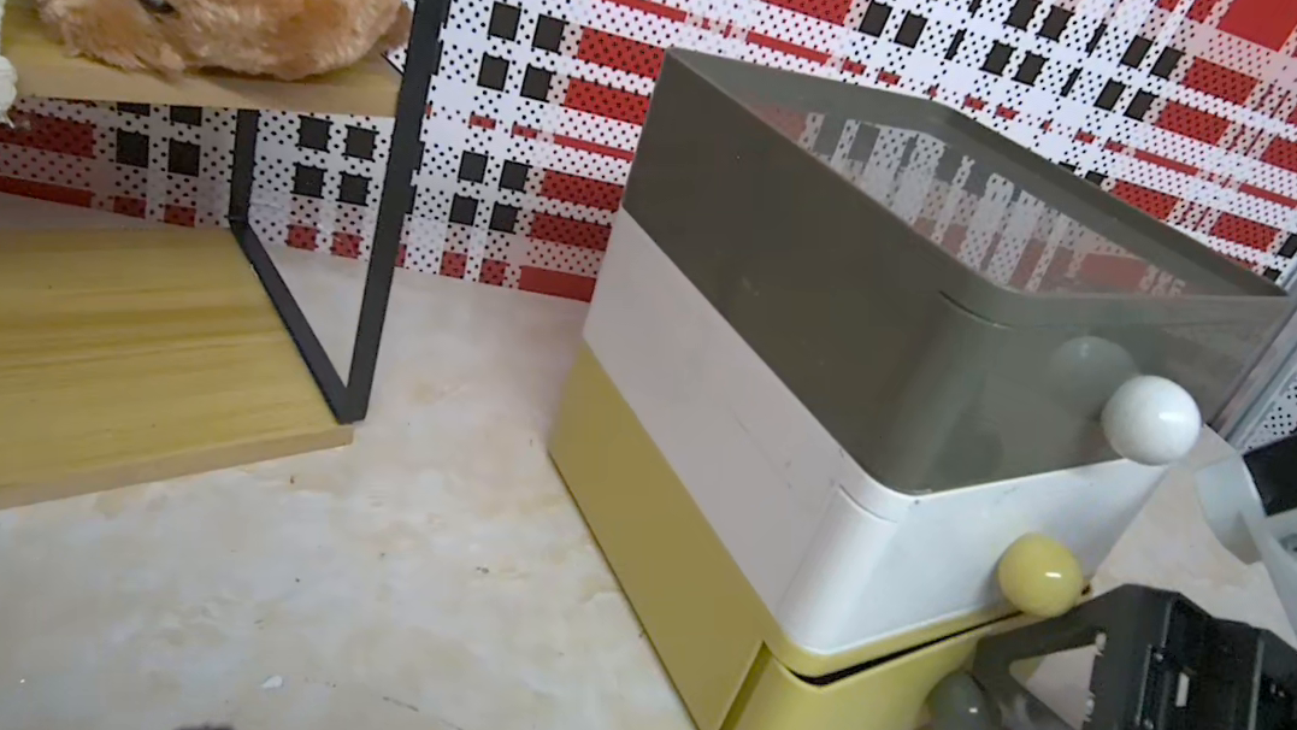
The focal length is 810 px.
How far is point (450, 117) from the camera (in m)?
0.569
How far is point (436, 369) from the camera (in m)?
0.489
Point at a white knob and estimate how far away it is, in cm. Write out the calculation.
Pixel: (1148, 414)
Opposite edges: (1126, 458), (1177, 385)
Apparent size = √((1177 - 1126)² + (458 - 385)²) = 89 px
True size ≈ 2.8 cm
Distance from the camera = focal length × true size / apparent size = 810 × 2.8 / 89 = 25.5 cm
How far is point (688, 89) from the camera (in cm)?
34.0
